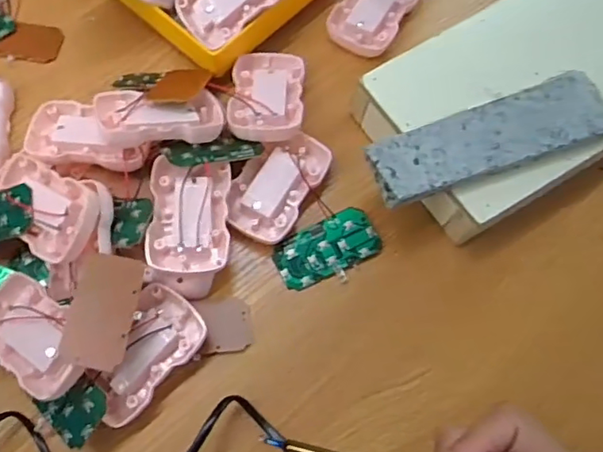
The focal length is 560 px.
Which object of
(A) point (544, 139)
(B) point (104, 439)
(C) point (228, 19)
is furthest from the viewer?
(C) point (228, 19)

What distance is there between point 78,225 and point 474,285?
0.279 metres

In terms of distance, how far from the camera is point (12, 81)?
0.442 metres

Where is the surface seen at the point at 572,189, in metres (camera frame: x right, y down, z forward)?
(0.201, -0.028, 0.452)

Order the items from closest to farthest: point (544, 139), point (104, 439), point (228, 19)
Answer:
point (104, 439) → point (544, 139) → point (228, 19)

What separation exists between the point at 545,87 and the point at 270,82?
193 mm

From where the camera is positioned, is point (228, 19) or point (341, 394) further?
point (228, 19)

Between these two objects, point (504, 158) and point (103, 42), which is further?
point (103, 42)

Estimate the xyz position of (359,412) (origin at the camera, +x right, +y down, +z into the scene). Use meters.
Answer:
(0.037, 0.122, 0.374)

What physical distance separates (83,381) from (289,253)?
0.541 feet

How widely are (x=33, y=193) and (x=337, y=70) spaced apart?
0.263 meters

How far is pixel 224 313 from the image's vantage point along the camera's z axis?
1.260ft

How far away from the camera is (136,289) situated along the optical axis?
0.345 metres

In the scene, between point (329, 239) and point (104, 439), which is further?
point (329, 239)

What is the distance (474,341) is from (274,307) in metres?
0.138

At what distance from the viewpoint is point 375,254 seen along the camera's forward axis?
41.1cm

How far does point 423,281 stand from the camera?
1.338 feet

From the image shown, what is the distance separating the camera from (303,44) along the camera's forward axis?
479 mm

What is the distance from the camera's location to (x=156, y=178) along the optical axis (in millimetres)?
387

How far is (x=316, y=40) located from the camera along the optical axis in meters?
0.481

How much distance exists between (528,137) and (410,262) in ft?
0.366

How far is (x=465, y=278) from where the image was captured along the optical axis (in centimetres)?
41.8

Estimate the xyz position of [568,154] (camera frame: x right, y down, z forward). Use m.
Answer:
(0.175, -0.048, 0.398)
